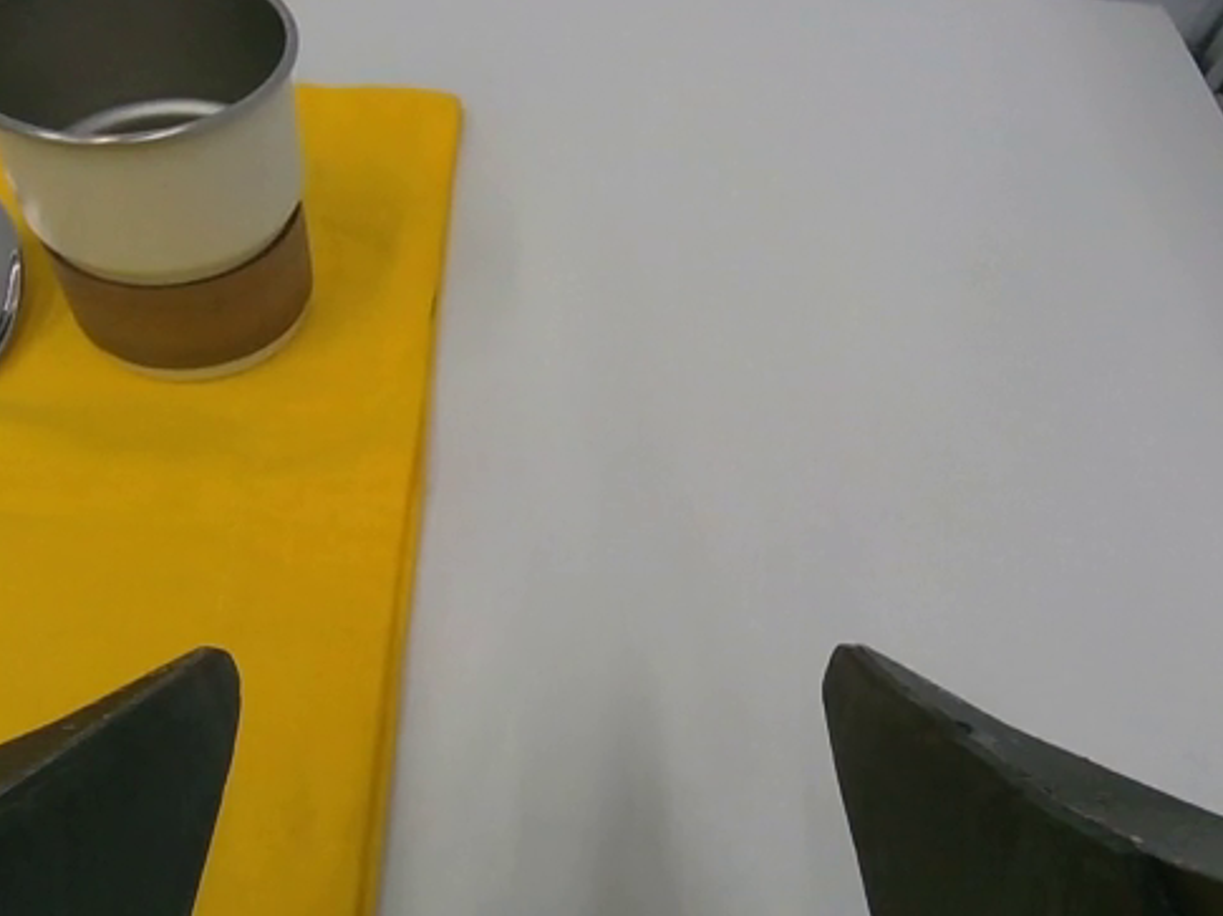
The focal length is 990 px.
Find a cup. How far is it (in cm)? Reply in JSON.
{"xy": [122, 76], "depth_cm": 25.9}
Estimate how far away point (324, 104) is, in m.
0.35
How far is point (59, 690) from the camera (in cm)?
22.4
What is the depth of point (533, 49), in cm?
38.5
